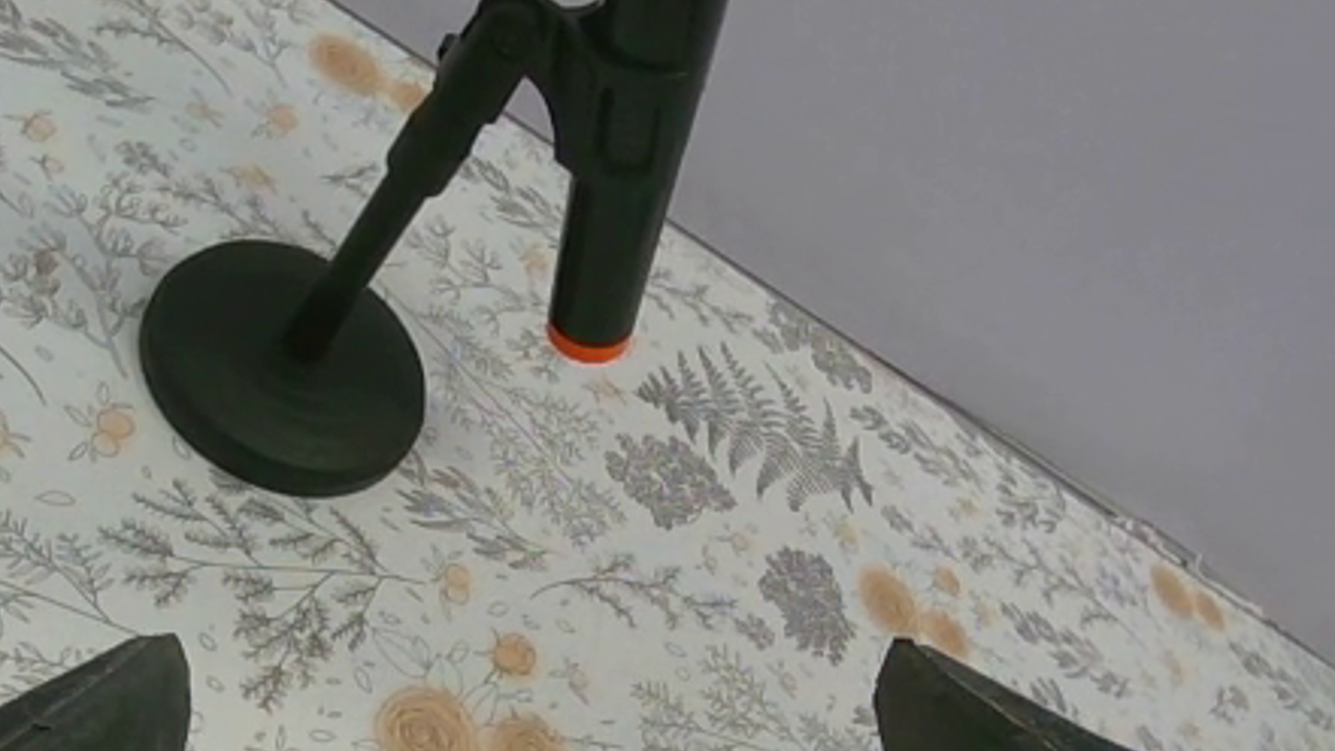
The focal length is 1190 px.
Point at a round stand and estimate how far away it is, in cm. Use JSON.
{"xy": [310, 428], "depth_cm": 44.7}
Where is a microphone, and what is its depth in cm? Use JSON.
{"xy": [283, 367], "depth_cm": 45.2}
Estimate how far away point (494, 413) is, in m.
0.53
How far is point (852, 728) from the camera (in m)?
0.55
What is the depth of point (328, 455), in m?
0.45
